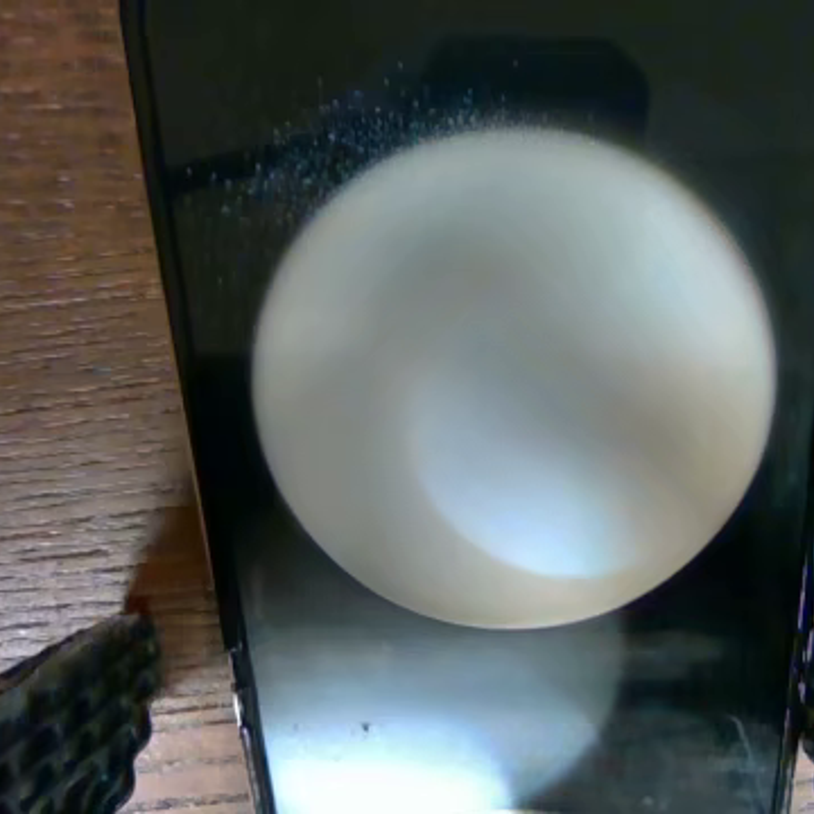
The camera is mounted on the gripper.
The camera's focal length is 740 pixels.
**Question:** Q: in the gripper's frame, how should the end effector translate to align with the phone located at column 613, row 713, in cm?
**Answer:** right by 1.7 cm / down by 0.6 cm

